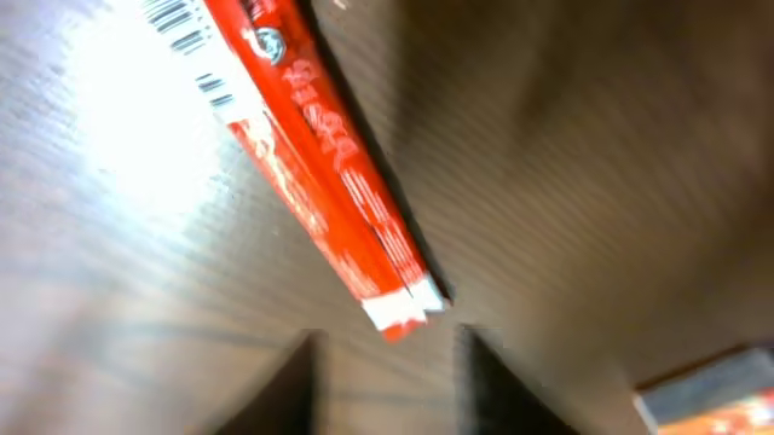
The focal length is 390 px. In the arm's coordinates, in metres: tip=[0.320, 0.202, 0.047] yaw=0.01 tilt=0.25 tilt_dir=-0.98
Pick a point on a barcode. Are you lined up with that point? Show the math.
Barcode: pixel (178, 17)
Going straight down, the gripper lands at: (365, 243)
Gap right in the image ≈ -0.038 m
Gap up in the image ≈ 0.069 m
Image right, in the arm's axes = (cos(yaw), sin(yaw)) = (cos(0.01), sin(0.01)) = (1.000, 0.010)
Image up, in the arm's axes = (-sin(yaw), cos(yaw)) = (-0.010, 1.000)
Move = gap right × image right + gap up × image up = -0.038 × (1.000, 0.010) + 0.069 × (-0.010, 1.000) = (-0.039, 0.069) m
Goal = tip + move = (0.320, 0.202) + (-0.039, 0.069) = (0.281, 0.271) m
Distance to move = √((-0.039)² + 0.069²) = 0.079 m
Lined up (within 0.02 m)? 0.079 ≥ 0.02, so no
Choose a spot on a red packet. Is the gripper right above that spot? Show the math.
Red packet: pixel (243, 41)
Going straight down, the gripper lands at: (365, 243)
Gap right in the image ≈ -0.025 m
Gap up in the image ≈ 0.064 m
Image right, in the arm's axes = (cos(yaw), sin(yaw)) = (cos(0.01), sin(0.01)) = (1.000, 0.010)
Image up, in the arm's axes = (-sin(yaw), cos(yaw)) = (-0.010, 1.000)
Move = gap right × image right + gap up × image up = -0.025 × (1.000, 0.010) + 0.064 × (-0.010, 1.000) = (-0.026, 0.064) m
Goal = tip + move = (0.320, 0.202) + (-0.026, 0.064) = (0.294, 0.266) m
Distance to move = √((-0.026)² + 0.064²) = 0.069 m
Lined up (within 0.02 m)? 0.069 ≥ 0.02, so no
